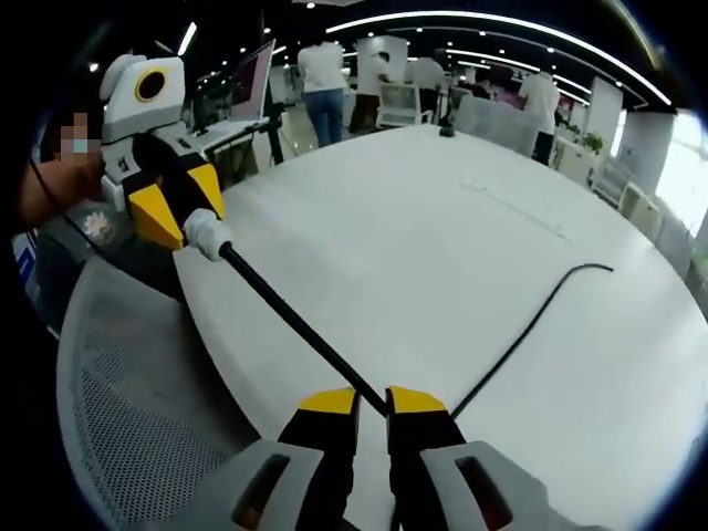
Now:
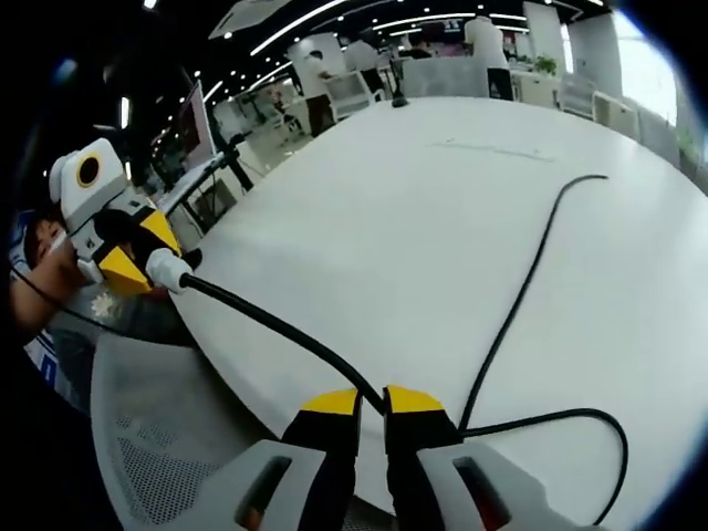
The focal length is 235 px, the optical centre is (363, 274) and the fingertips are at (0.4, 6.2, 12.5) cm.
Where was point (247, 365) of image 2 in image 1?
[233, 338]
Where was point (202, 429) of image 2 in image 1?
[161, 378]
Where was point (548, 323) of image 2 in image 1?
[525, 383]
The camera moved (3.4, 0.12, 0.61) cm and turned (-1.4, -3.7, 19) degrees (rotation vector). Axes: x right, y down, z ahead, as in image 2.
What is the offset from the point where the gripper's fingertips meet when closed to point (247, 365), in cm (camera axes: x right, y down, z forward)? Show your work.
Same point in image 1: (233, 338)
Lens distortion: too large to triangulate
Depth by eye ≈ 24.1 cm
Right of the camera ≈ -13.9 cm
Down from the camera ≈ 10.9 cm
Offset = (right, down, depth) − fingertips = (-13.9, 10.9, 24.1) − (0.4, 6.2, 12.5) = (-14.3, 4.7, 11.6) cm
Between the fingers? no
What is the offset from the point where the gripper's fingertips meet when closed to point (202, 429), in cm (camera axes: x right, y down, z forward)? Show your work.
Same point in image 1: (161, 378)
Lens distortion: too large to triangulate
Depth by eye ≈ 16.7 cm
Right of the camera ≈ -17.5 cm
Down from the camera ≈ 16.9 cm
Offset = (right, down, depth) − fingertips = (-17.5, 16.9, 16.7) − (0.4, 6.2, 12.5) = (-17.9, 10.7, 4.2) cm
Between the fingers? no
